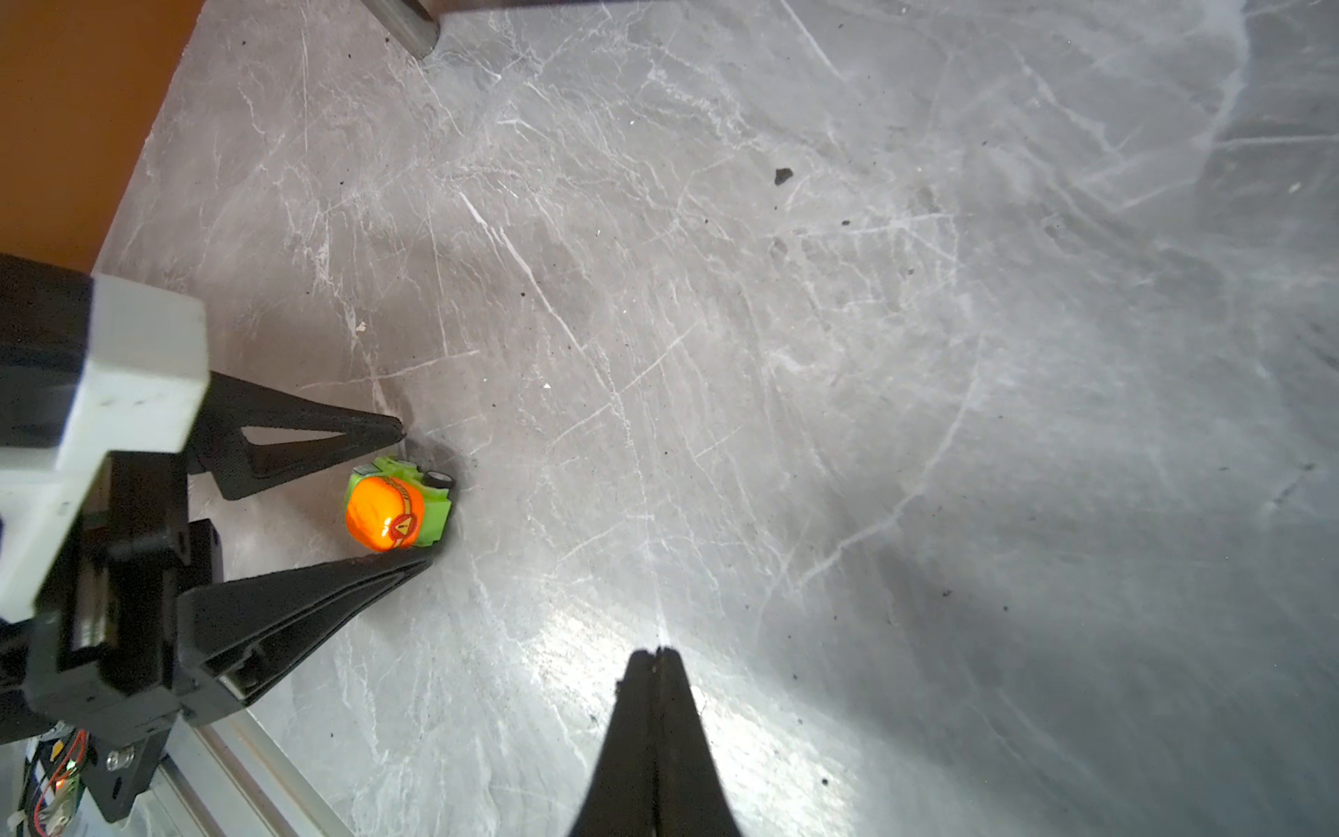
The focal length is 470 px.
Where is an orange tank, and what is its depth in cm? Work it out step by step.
Location: (383, 513)
Edge pixels: (347, 502), (420, 524)
Apparent size = √((420 − 347)² + (524 − 502)²) = 76 px
Actual size ≈ 3.1 cm
Depth = focal length × actual size ÷ apparent size = 470 × 3.1 ÷ 76 = 19.2 cm
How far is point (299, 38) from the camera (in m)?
0.365
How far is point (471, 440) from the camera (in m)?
0.222
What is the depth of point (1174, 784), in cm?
11.5
